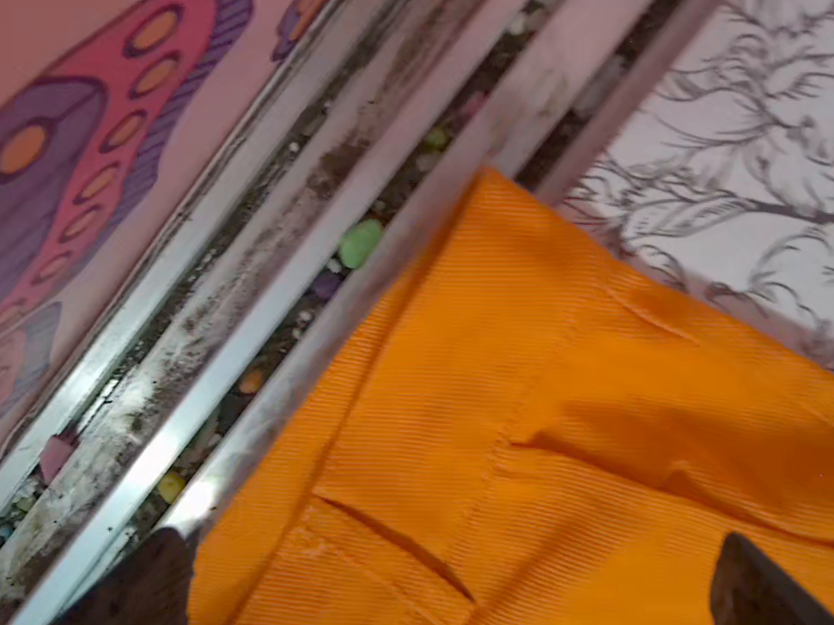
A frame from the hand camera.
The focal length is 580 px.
### How far in the gripper's pointing direction does the ribbed orange waistband cloth located at (454, 572) lie beyond the fingertips?
About 1.9in.

### how do i move the hand so it points straight at the ribbed orange waistband cloth located at (454, 572), left/right and up/down
0.0in to the right, then 2.8in down.

